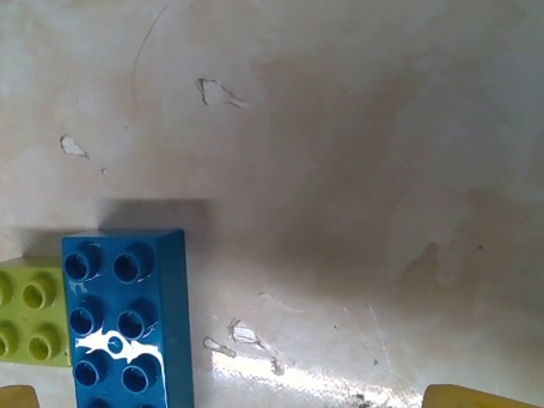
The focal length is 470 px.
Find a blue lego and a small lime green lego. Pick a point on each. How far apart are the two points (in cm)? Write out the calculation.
Blue lego: pixel (124, 274), depth ≈ 13.0 cm
Small lime green lego: pixel (20, 294), depth ≈ 14.1 cm
Gap in the image plane ≈ 3.5 cm
Depth gap = 14.1 − 13.0 = 1.1 cm
Distance = √(gap in the image plane² + depth gap²) = √(3.5² + 1.1²) = 3.7 cm
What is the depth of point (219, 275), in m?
0.14
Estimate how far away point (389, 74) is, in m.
0.12
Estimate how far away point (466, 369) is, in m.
0.13
